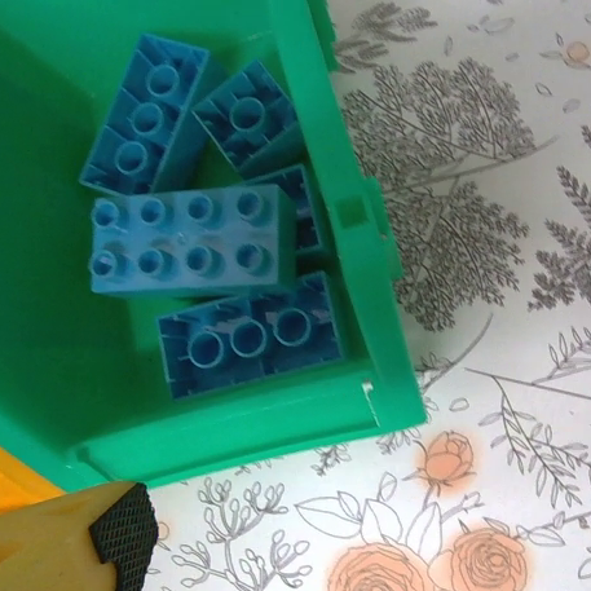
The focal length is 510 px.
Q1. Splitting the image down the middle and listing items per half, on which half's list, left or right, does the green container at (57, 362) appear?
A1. Left

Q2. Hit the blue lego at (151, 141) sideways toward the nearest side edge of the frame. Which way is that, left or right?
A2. Left

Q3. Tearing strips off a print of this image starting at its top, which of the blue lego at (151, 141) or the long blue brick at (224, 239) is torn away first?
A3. The blue lego

